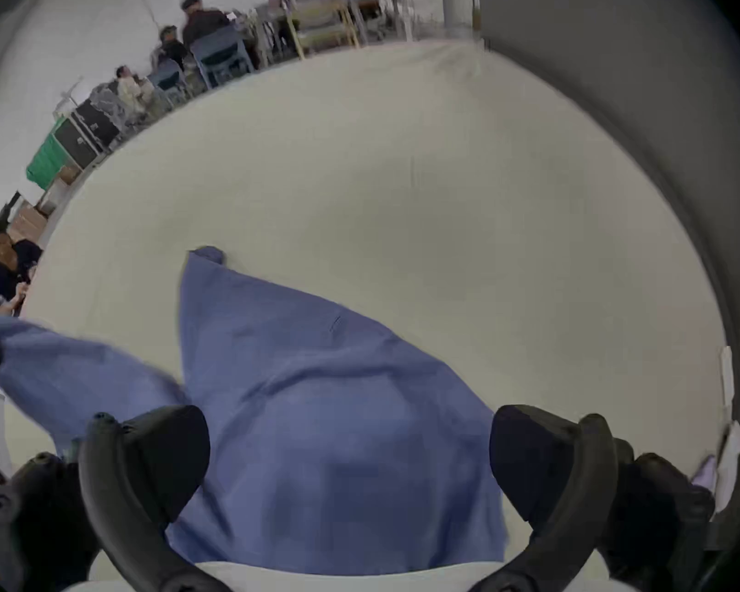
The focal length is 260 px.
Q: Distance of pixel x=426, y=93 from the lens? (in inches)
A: 13.6 inches
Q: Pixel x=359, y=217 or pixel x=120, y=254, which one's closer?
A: Pixel x=359, y=217
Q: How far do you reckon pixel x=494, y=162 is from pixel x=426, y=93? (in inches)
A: 8.4 inches
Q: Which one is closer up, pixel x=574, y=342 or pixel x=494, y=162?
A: Pixel x=574, y=342
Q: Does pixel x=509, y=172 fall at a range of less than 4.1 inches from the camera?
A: No
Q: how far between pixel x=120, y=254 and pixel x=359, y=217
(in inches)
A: 15.8 inches
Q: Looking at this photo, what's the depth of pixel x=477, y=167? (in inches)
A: 9.9 inches
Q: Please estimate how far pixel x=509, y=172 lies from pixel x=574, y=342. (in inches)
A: 7.6 inches
